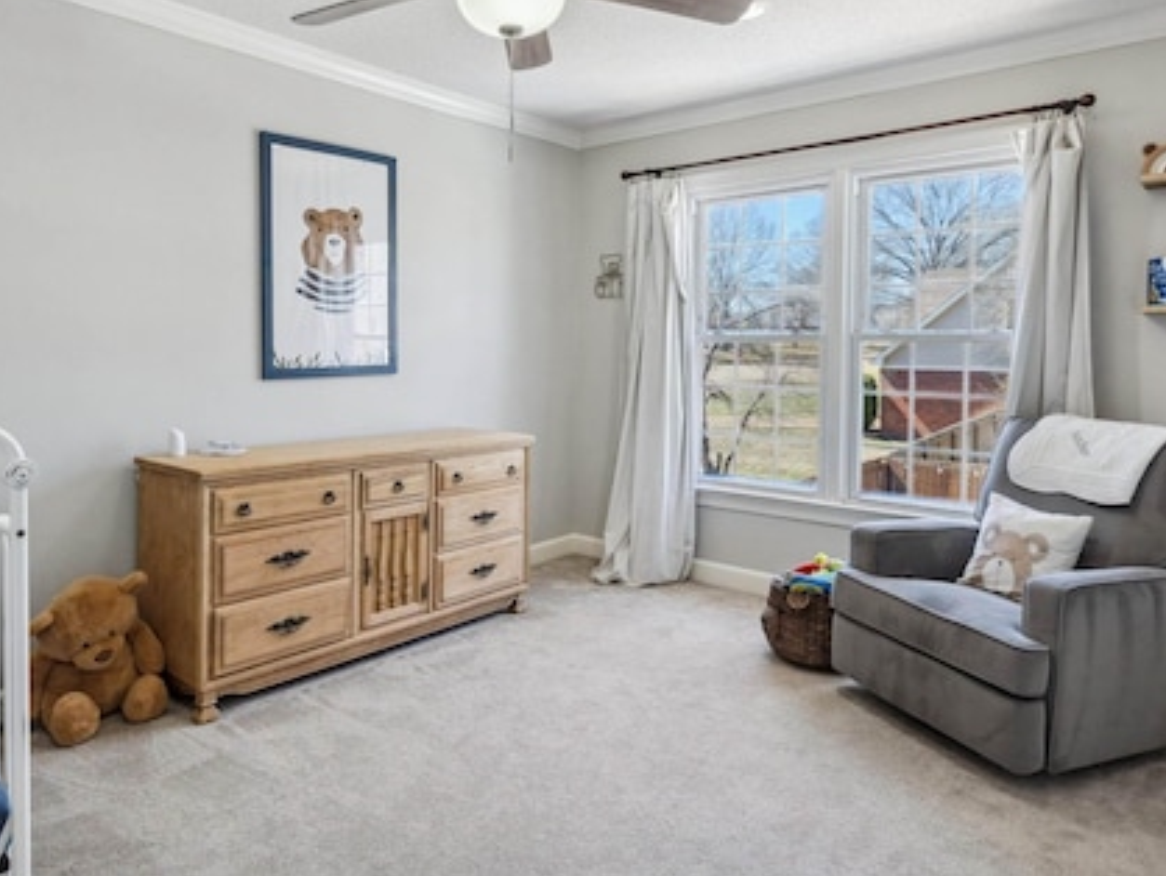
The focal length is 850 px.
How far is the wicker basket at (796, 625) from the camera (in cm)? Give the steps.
Opposite edges: (801, 584), (801, 669)
Real size ≈ 32.6 cm
Size in the image = 669 - 584 = 85 px
Depth = focal length · real size / size in the image = 850 · 32.6 / 85 = 326.0 cm
